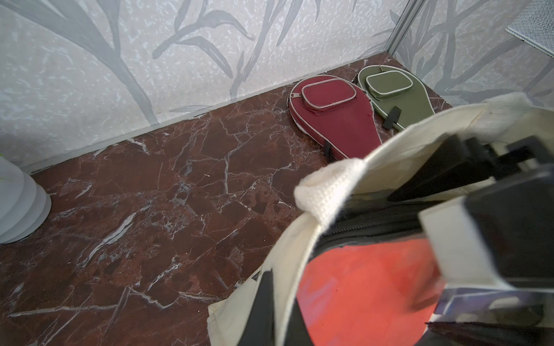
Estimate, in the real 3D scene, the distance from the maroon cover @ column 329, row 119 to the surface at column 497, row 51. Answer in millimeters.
About 487mm.
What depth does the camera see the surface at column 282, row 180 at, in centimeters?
About 41.1cm.
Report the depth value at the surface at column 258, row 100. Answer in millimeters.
About 513mm.
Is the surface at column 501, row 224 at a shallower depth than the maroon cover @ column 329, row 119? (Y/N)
Y.
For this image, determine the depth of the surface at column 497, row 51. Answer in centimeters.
About 50.3cm.
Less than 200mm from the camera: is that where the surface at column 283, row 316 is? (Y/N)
Y.
